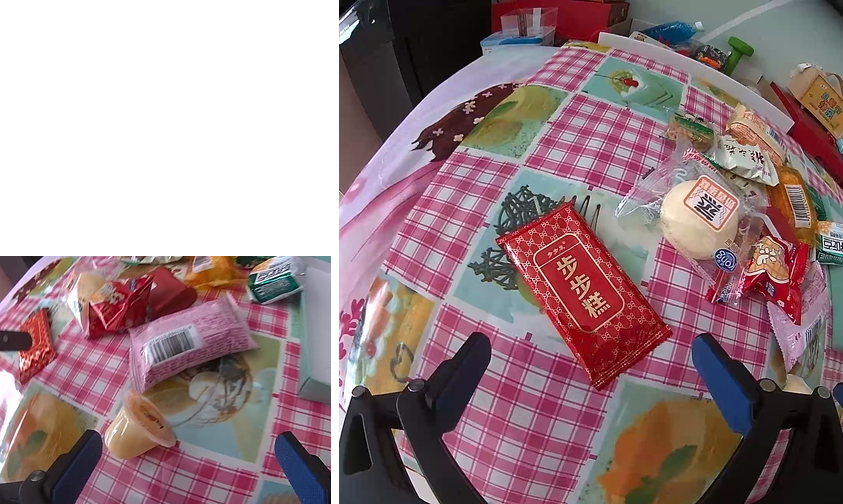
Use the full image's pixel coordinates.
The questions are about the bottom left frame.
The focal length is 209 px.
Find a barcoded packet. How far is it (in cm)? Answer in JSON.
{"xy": [188, 342], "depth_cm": 15.3}
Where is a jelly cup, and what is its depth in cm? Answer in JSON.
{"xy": [137, 430], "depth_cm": 12.0}
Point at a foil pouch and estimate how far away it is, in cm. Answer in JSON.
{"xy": [276, 281], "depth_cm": 17.6}
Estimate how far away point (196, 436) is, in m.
0.146
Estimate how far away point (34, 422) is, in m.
0.161
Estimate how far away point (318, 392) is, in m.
0.133
